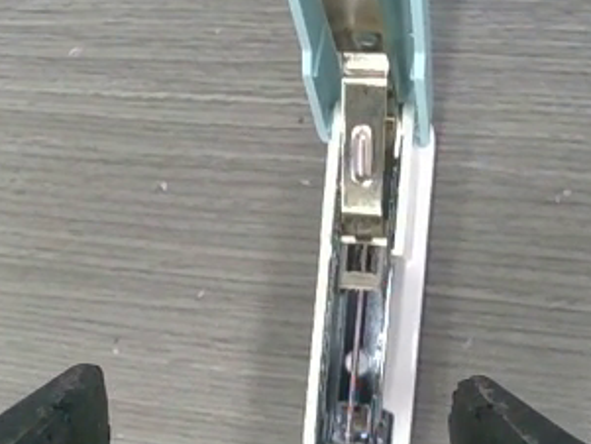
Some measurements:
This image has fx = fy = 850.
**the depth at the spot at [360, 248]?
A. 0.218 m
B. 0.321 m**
A.

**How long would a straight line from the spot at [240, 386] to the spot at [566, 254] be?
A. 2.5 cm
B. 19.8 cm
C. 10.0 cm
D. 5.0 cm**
C.

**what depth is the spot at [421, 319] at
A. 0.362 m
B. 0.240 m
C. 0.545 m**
B.

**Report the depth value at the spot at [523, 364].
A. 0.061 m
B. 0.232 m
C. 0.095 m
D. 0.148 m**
B.

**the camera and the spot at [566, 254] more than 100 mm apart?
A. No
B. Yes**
B.

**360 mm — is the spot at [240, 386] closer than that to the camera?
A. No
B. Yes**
B.

